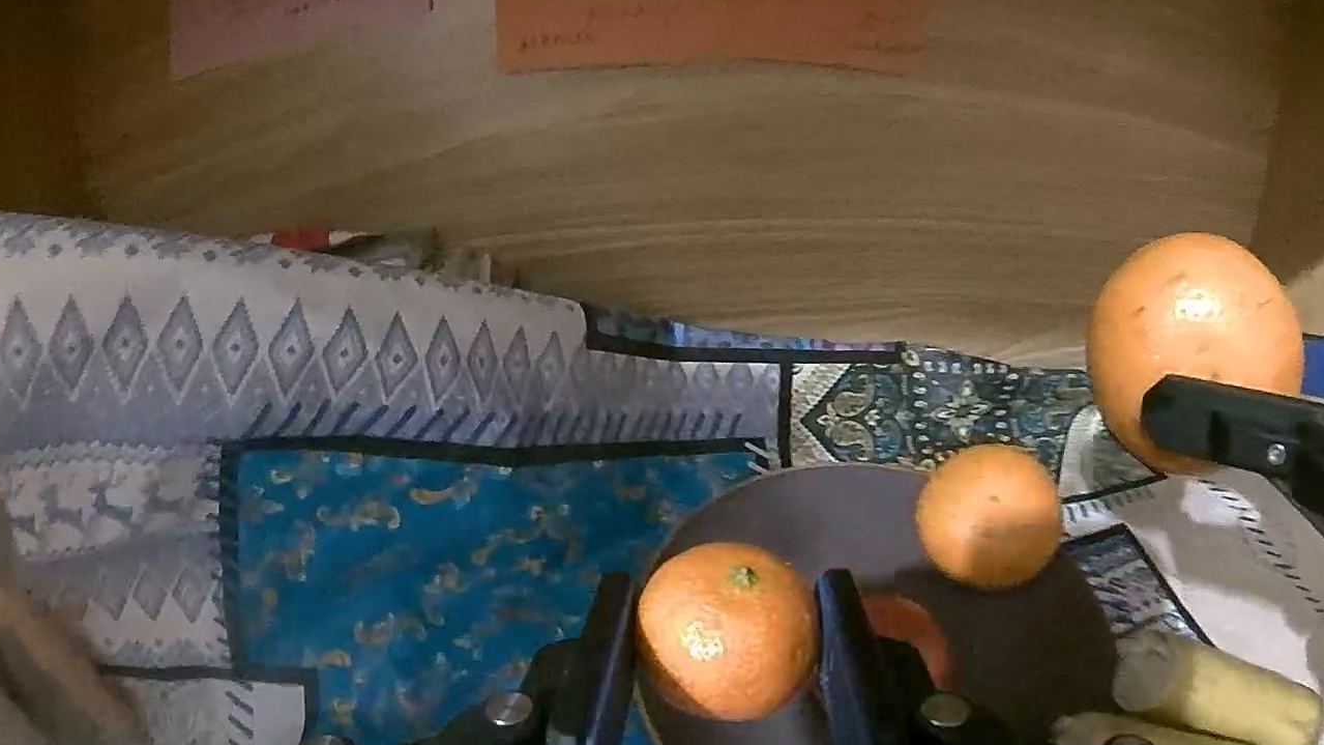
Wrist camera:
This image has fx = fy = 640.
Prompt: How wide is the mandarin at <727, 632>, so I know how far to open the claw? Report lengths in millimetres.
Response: 30 millimetres

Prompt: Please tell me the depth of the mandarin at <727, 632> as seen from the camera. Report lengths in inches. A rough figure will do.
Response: 4 inches

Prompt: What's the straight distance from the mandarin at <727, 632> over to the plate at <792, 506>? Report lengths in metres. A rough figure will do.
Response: 0.19 metres

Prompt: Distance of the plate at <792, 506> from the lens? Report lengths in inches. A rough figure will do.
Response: 11 inches

